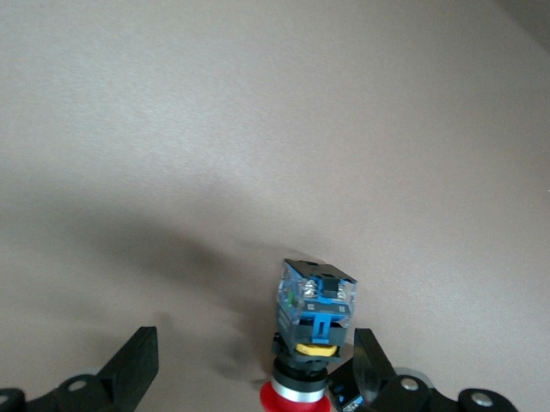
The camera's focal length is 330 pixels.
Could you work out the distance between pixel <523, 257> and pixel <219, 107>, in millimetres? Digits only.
235
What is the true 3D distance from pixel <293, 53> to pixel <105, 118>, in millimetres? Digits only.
103
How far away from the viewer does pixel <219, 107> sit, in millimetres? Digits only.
174
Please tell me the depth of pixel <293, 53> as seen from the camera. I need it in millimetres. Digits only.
181
